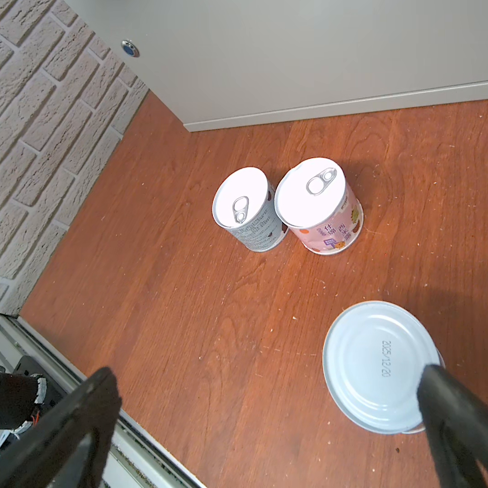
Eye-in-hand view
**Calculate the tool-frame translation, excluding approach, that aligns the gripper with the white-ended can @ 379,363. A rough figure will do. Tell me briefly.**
You'd move 3 in right and 4 in down.

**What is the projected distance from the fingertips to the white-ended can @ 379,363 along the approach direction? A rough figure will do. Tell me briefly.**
3 in from the fingertips.

